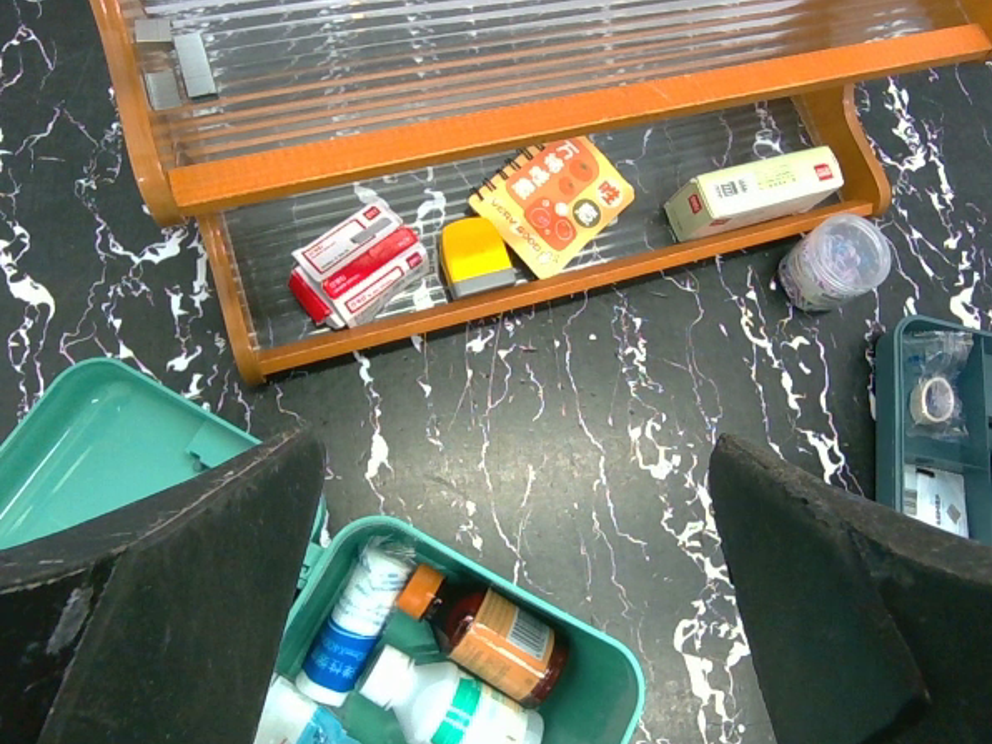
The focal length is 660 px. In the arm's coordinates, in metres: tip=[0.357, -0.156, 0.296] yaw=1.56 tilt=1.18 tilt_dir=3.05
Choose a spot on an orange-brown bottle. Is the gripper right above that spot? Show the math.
Orange-brown bottle: at (493, 638)
Where the gripper would land: (429, 522)
Gap right in the image ≈ 0.035 m
Gap up in the image ≈ -0.064 m
Image right, in the arm's axes = (cos(yaw), sin(yaw)) = (cos(1.56), sin(1.56)) = (0.011, 1.000)
Image up, in the arm's axes = (-sin(yaw), cos(yaw)) = (-1.000, 0.011)
Move = gap right × image right + gap up × image up = 0.035 × (0.011, 1.000) + (-0.064) × (-1.000, 0.011) = (0.064, 0.034) m
Target = tip + move = (0.357, -0.156) + (0.064, 0.034) = (0.421, -0.122) m
Length of the move = √(0.064² + 0.034²) = 0.072 m
Lined up (within 0.02 m)? 0.072 ≥ 0.02, so no
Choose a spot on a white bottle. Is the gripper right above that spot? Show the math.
White bottle: at (453, 716)
Where the gripper would land: (429, 522)
Gap right in the image ≈ 0.014 m
Gap up in the image ≈ -0.102 m
Image right, in the arm's axes = (cos(yaw), sin(yaw)) = (cos(1.56), sin(1.56)) = (0.011, 1.000)
Image up, in the arm's axes = (-sin(yaw), cos(yaw)) = (-1.000, 0.011)
Move = gap right × image right + gap up × image up = 0.014 × (0.011, 1.000) + (-0.102) × (-1.000, 0.011) = (0.102, 0.013) m
Target = tip + move = (0.357, -0.156) + (0.102, 0.013) = (0.459, -0.143) m
Length of the move = √(0.102² + 0.013²) = 0.103 m
Lined up (within 0.02 m)? 0.103 ≥ 0.02, so no
